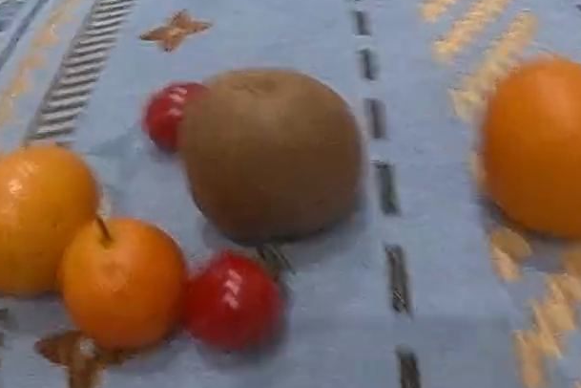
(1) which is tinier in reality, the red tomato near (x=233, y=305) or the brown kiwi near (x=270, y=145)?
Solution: the red tomato
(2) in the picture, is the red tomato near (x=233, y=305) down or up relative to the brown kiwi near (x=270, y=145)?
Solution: down
